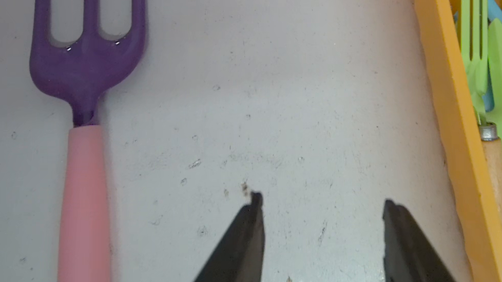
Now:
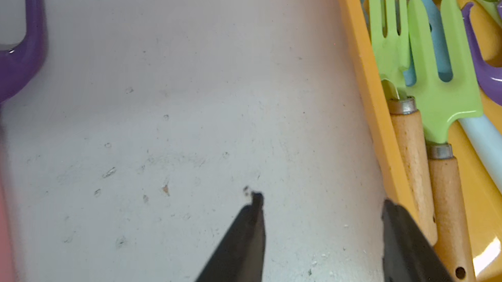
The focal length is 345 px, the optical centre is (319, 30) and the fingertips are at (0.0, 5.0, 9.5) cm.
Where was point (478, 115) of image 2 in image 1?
out of view
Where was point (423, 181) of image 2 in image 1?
out of view
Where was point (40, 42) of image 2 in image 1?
[142, 36]
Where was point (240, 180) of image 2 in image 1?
[314, 186]
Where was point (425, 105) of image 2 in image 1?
out of view
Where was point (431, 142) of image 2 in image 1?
out of view
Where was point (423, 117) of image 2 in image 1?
out of view
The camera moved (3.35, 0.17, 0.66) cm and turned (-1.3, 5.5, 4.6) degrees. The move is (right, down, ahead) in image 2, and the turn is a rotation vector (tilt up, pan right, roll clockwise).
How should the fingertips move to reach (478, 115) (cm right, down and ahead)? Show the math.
In image 1: out of view, so can't triangulate
Depth ≈ 24.1 cm
Right of the camera ≈ 11.1 cm
Down from the camera ≈ 5.6 cm
From the fingertips = (right, down, depth) − fingertips = (11.1, 5.6, 24.1) − (0.0, 5.0, 9.5) = (11.1, 0.6, 14.6) cm
Would the fingertips close on that exact spot? no
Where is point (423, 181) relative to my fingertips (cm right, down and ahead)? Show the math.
In image 1: out of view, so can't triangulate
Depth ≈ 21.9 cm
Right of the camera ≈ 6.6 cm
Down from the camera ≈ 9.0 cm
From the fingertips = (right, down, depth) − fingertips = (6.6, 9.0, 21.9) − (0.0, 5.0, 9.5) = (6.6, 4.0, 12.4) cm
Would the fingertips close on that exact spot? no
